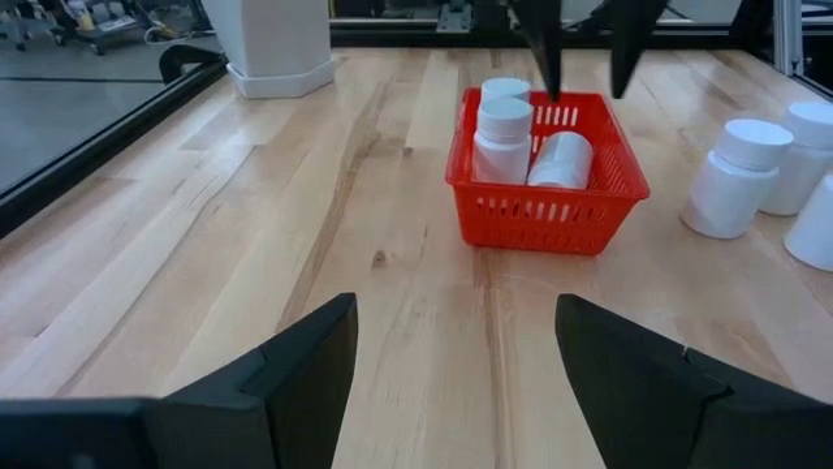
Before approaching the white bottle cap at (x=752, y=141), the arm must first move 0.185 m right and 0.025 m up.
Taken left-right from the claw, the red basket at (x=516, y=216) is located 0.047 m right.
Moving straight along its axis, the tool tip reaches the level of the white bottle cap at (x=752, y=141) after 0.154 m.
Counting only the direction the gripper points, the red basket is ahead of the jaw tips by 0.146 m.
